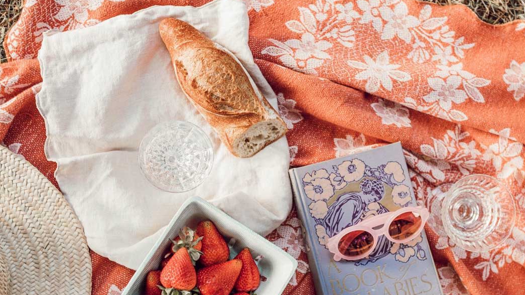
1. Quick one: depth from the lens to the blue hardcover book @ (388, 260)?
97.6 centimeters.
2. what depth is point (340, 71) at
99.1 centimeters.
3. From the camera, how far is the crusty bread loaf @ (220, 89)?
91.2 centimeters.
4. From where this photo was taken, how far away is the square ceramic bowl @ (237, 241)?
90.2 centimeters.
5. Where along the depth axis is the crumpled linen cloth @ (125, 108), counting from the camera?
94.9 centimeters.
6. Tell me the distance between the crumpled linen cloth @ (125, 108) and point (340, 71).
27.4 centimeters.
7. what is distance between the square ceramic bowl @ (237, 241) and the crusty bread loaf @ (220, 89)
18.1 centimeters.
